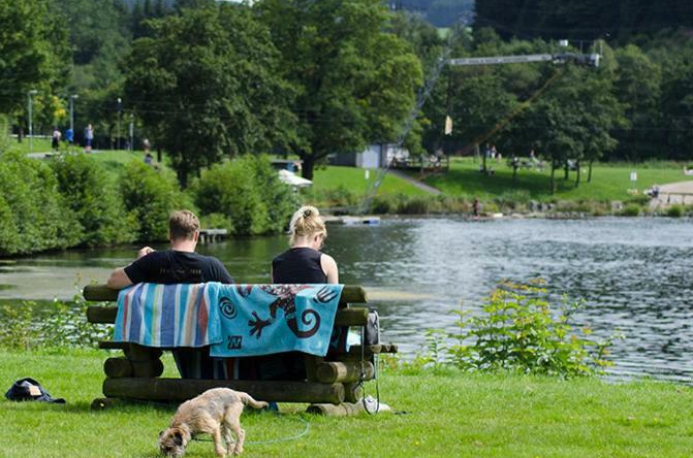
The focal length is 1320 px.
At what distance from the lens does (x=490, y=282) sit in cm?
4834

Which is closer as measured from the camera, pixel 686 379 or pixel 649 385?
pixel 649 385

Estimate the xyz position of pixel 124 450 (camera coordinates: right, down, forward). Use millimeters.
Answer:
(-1576, 1572, 9378)

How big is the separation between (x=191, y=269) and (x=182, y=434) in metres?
2.40

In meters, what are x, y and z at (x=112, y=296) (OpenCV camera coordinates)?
(-2.08, 0.60, 11.76)

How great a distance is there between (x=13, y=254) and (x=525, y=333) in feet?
143

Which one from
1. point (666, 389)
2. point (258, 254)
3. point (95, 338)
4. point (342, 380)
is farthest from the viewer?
point (258, 254)

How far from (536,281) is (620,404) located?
26.1 ft

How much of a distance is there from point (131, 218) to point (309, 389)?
5845cm

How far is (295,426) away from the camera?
415 inches

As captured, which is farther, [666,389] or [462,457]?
[666,389]

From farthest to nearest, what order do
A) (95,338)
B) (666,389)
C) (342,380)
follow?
(95,338), (666,389), (342,380)

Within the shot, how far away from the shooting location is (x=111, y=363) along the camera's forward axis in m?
11.6

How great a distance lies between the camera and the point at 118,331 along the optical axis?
450 inches

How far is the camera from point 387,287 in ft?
148

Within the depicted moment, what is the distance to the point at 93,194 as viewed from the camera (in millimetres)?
65546

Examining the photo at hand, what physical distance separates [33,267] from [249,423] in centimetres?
4216

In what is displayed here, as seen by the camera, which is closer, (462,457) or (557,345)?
(462,457)

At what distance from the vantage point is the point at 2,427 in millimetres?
10261

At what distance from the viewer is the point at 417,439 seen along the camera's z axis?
33.0 feet

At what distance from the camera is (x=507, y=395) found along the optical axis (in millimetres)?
13159

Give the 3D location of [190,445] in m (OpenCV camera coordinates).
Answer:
(-1.16, 1.62, 9.86)

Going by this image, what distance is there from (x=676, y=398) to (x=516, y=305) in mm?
5049
